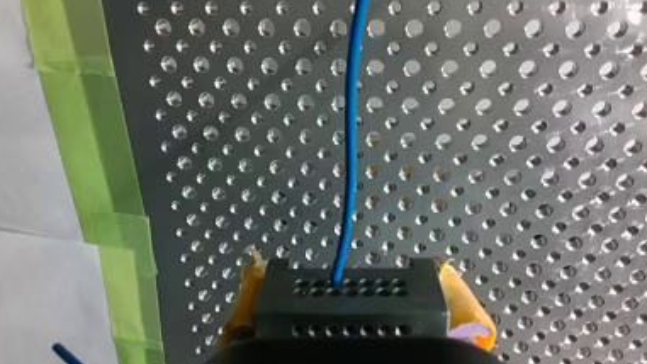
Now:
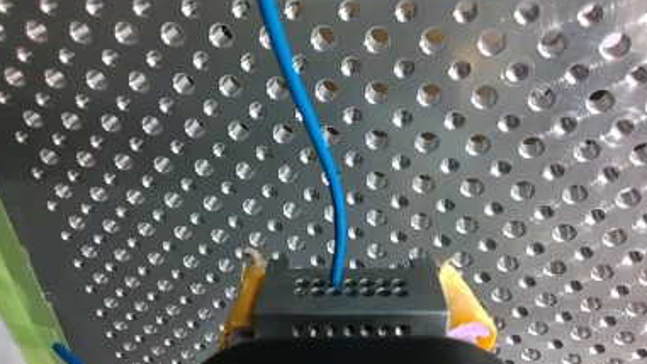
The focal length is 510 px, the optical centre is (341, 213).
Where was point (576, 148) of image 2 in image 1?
[546, 347]
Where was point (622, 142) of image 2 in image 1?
[571, 345]
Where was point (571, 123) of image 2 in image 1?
[542, 334]
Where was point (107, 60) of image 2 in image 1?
hidden
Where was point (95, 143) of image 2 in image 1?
hidden
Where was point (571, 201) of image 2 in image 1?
out of view
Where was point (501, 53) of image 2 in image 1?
[501, 299]
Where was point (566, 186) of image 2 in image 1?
out of view
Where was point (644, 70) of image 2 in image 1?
[579, 311]
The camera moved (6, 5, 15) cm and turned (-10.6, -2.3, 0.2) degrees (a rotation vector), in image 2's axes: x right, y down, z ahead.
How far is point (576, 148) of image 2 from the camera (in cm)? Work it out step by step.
Same point in image 1: (546, 347)
Lens distortion: small
With the camera's turn undone = (546, 347) rotated by (10.6, 2.3, -0.2) degrees = (564, 250)
Disparity in y = 250 - 148 = 102 px
Pixels from centre = 250 - 213 = 37 px
Depth = (focal length × move down - pixels from centre × move ahead) / disparity = (510 × 5 - 37 × 15) / 102 = (2550 - 555) / 102 = 1995 / 102 = 19.6 cm
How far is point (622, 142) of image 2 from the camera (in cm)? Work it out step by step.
Same point in image 1: (571, 345)
Lens distortion: small
With the camera's turn undone = (571, 345) rotated by (10.6, 2.3, -0.2) degrees = (589, 249)
Disparity in y = 249 - 142 = 107 px
Pixels from centre = 249 - 213 = 36 px
Depth = (focal length × move down - pixels from centre × move ahead) / disparity = (510 × 5 - 36 × 15) / 107 = (2550 - 540) / 107 = 2010 / 107 = 18.8 cm
